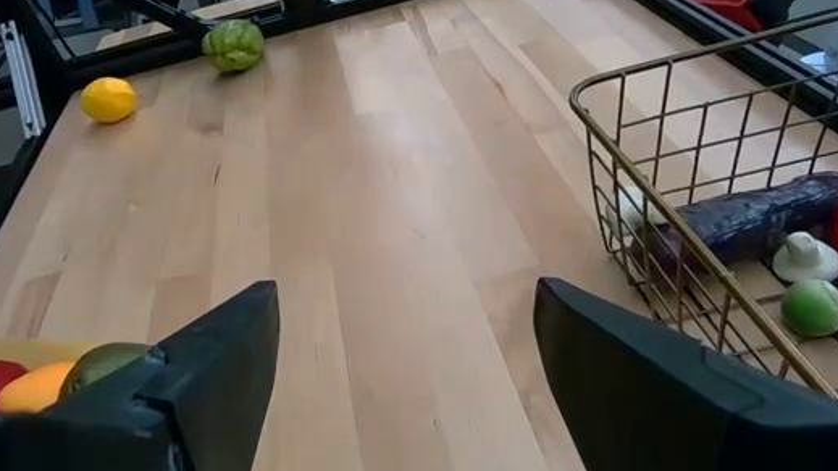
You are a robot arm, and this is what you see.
For the pepper near x=234, y=42, is its width over 5 cm? (yes/no) Yes
How far apart are the pepper near x=234, y=42 and the lemon near x=107, y=97 in real space, point to point? Around 16.1 cm
How far into the scene is the pepper near x=234, y=42, counting from the camera? Around 62.3 cm
